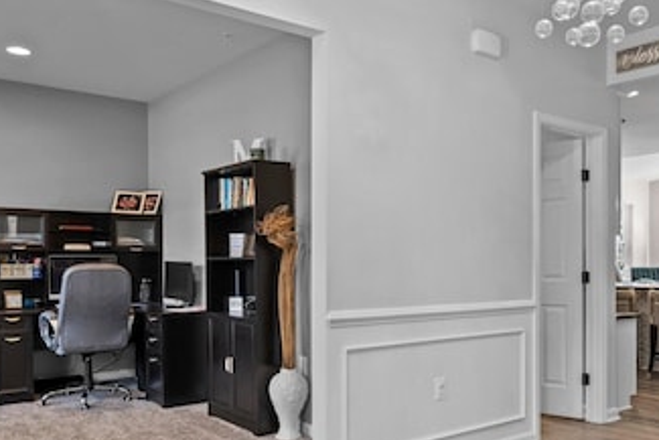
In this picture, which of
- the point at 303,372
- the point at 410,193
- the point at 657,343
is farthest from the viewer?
the point at 657,343

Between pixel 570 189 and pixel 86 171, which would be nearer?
pixel 570 189

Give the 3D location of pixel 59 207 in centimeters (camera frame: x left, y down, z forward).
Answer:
(250, -10, 622)

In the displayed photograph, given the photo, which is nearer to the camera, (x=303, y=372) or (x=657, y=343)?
(x=303, y=372)

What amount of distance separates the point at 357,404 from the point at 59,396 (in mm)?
3433

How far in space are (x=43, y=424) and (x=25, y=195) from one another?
7.54 feet

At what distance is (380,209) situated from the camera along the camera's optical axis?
3.37 meters

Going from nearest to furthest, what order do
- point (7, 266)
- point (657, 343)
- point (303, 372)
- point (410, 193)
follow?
point (410, 193) → point (303, 372) → point (7, 266) → point (657, 343)

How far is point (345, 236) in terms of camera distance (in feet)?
10.6

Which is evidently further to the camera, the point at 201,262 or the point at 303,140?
the point at 201,262

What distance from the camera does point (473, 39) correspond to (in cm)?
384

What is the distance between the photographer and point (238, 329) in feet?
15.2

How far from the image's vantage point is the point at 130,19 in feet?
14.8

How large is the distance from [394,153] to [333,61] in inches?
22.2

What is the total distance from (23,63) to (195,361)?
9.18 feet

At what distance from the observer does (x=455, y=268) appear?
145 inches

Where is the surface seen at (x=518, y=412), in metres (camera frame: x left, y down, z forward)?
(-1.19, 1.21, 3.94)

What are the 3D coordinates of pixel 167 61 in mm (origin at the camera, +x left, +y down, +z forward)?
(1293, -1257, 5420)

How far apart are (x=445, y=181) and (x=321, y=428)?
153 centimetres

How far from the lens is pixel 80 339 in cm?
515

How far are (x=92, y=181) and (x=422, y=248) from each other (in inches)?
159

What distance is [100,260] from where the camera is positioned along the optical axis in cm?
618

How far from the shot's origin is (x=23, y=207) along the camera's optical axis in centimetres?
600
